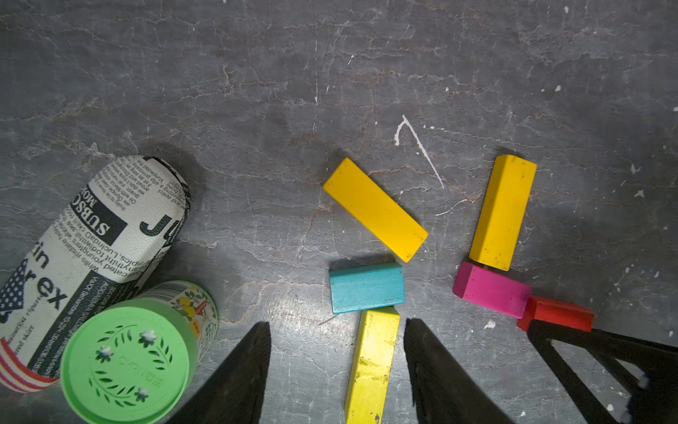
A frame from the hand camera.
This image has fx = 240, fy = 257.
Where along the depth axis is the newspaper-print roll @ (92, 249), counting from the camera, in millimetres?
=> 145 mm.
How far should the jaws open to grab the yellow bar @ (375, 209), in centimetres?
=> 3.0 cm.
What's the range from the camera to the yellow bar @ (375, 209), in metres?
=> 0.192 m.
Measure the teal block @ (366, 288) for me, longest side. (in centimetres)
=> 6.1 cm.
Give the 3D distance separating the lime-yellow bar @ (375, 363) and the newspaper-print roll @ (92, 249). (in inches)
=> 8.3 in.
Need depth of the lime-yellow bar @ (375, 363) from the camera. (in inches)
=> 7.7 in.
